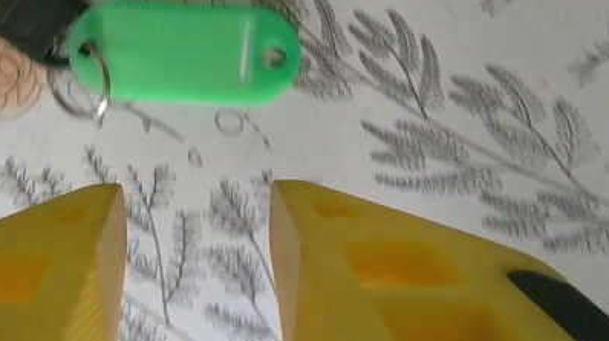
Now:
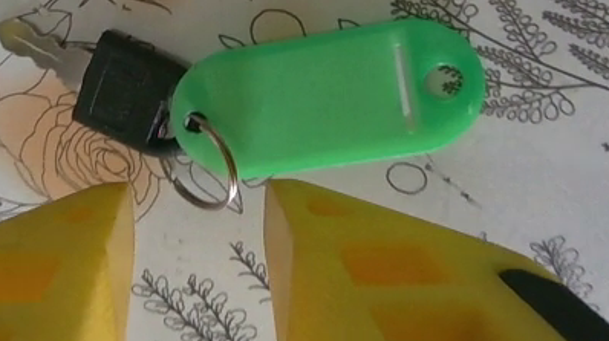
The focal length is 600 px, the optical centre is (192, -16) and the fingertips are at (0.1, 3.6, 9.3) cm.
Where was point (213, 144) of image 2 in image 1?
[98, 69]
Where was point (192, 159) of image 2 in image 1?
[75, 77]
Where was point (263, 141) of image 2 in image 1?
[135, 74]
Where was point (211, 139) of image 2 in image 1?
[98, 65]
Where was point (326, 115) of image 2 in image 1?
[186, 64]
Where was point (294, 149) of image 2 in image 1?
[156, 85]
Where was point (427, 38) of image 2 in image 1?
[270, 26]
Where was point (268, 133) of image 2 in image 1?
[140, 69]
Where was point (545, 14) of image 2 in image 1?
[350, 28]
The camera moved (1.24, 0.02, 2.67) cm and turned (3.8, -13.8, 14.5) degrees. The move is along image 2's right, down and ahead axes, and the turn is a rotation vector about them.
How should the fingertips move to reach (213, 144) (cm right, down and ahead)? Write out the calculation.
Same point in image 1: (98, 69)
Lens distortion: small
With the camera's turn undone = (98, 69) rotated by (-3.8, 13.8, -14.5) degrees = (271, 112)
Parallax in x = 271 − 213 = 58 px
Pixels from centre = 271 − 192 = 79 px
Depth = (focal length × move right − pixels from centre × move ahead) ÷ parallax = (600 × 1.24 − 79 × 2.67) ÷ 58 = (744 − 210.93) ÷ 58 = 533.07 ÷ 58 = 9.2 cm
Right of the camera = (x − centre x) × depth ÷ focal length = (213 − 192) × 9.2 ÷ 600 = 0.3 cm
Down from the camera = (y − centre y) × depth ÷ focal length = (144 − (-16)) × 9.2 ÷ 600 = 2.5 cm
Offset = (right, down, depth) − fingertips = (0.3, 2.5, 9.2) − (0.1, 3.6, 9.3) = (0.2, -1.1, -0.1) cm
Between the fingers? maybe
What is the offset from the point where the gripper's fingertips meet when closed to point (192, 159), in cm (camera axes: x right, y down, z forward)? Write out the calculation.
Same point in image 1: (75, 77)
Lens distortion: small
With the camera's turn undone = (75, 77) rotated by (-3.8, 13.8, -14.5) degrees = (251, 125)
Parallax in x = 251 − 192 = 59 px
Pixels from centre = 251 − 192 = 59 px
Depth = (focal length × move right − pixels from centre × move ahead) ÷ parallax = (600 × 1.24 − 59 × 2.67) ÷ 59 = (744 − 157.53) ÷ 59 = 586.47 ÷ 59 = 9.9 cm
Right of the camera = (x − centre x) × depth ÷ focal length = (192 − 192) × 9.9 ÷ 600 = 0.0 cm
Down from the camera = (y − centre y) × depth ÷ focal length = (159 − (-16)) × 9.9 ÷ 600 = 2.9 cm
Offset = (right, down, depth) − fingertips = (0.0, 2.9, 9.9) − (0.1, 3.6, 9.3) = (-0.1, -0.7, 0.6) cm
Between the fingers? maybe
